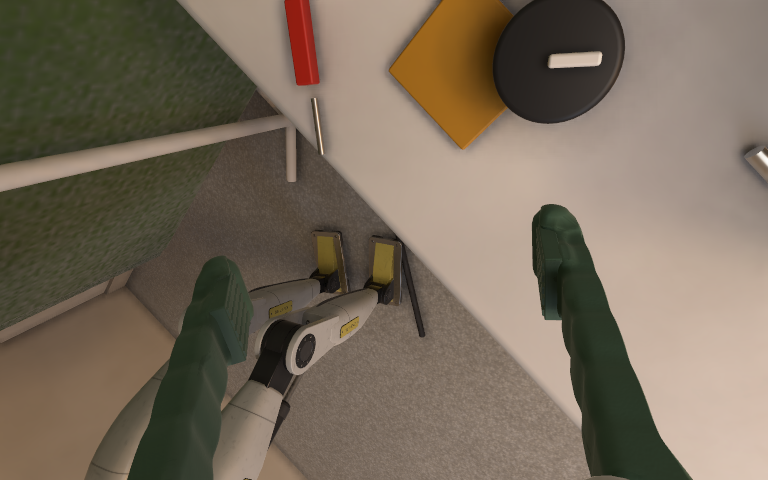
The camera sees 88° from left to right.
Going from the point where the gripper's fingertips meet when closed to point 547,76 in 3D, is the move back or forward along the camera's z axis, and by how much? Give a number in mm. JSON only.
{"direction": "forward", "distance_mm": 47}

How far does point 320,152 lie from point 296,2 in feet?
0.36

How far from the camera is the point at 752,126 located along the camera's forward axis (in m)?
0.23

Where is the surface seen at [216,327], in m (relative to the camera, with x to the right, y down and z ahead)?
(-0.059, 0.031, 0.141)

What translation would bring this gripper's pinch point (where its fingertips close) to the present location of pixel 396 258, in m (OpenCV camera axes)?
(0.037, 0.045, 1.013)

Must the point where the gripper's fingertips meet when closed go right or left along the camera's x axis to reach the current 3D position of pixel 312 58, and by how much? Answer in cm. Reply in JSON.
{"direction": "left", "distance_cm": 5.5}

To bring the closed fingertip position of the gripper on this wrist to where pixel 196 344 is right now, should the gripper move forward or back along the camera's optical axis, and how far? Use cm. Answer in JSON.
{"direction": "back", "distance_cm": 5.2}

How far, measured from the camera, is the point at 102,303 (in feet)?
5.82

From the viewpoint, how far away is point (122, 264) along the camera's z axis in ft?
4.16

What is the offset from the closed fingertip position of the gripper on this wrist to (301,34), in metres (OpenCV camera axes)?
(-0.062, -0.164, 0.122)

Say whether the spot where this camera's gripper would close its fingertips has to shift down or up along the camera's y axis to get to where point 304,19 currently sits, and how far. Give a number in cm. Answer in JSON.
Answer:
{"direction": "up", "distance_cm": 17.3}

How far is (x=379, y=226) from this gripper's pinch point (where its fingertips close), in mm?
1024

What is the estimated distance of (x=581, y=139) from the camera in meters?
0.26

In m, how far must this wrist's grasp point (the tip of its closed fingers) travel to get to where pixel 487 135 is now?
0.16

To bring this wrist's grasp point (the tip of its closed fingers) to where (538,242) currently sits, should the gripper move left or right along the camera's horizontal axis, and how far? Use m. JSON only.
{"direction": "right", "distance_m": 0.056}

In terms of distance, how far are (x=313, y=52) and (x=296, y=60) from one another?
1.4cm

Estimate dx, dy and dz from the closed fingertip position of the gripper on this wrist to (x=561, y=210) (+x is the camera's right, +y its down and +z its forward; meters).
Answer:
(0.068, -0.021, -0.023)

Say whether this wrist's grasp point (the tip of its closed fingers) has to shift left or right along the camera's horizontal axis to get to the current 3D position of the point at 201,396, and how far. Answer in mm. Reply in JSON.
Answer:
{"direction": "left", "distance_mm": 51}

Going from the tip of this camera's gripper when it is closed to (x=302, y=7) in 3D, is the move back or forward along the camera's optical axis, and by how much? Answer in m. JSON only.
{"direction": "forward", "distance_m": 0.115}

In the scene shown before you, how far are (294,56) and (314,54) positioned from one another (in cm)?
1.5
